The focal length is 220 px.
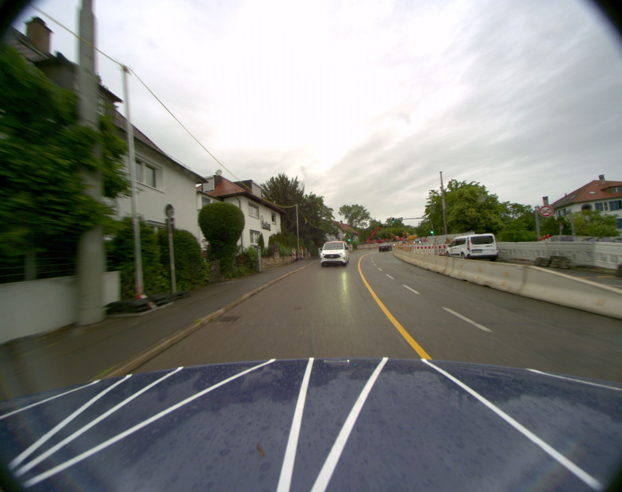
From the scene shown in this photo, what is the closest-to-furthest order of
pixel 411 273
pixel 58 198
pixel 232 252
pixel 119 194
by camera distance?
pixel 58 198 → pixel 119 194 → pixel 232 252 → pixel 411 273

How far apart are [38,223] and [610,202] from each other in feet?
219

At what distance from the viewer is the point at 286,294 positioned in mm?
7881

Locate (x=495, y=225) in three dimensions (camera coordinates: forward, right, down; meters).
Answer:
(25.63, 21.48, -2.71)

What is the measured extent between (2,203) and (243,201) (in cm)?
1652

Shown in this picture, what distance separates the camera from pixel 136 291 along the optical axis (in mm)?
5305

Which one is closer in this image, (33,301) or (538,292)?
(33,301)

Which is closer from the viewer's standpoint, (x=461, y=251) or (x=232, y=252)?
(x=232, y=252)

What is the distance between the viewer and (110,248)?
5518 mm

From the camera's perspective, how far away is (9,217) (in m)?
3.35

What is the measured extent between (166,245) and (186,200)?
6.44m

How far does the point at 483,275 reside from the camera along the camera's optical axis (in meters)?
7.65

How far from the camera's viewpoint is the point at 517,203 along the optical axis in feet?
173

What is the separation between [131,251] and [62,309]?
196 centimetres

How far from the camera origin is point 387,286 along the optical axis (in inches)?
346

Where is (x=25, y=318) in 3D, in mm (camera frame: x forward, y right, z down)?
(3830, -5031, 1226)

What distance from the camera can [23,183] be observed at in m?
3.67

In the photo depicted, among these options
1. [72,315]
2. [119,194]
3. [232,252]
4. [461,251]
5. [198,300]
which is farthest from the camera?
[461,251]

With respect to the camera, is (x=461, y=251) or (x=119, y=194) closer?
(x=119, y=194)

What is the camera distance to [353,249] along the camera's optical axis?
52682mm

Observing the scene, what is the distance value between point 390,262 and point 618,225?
1980 inches

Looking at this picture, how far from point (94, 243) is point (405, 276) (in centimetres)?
1157

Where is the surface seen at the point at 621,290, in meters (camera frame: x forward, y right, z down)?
(6.53, 9.24, 1.25)
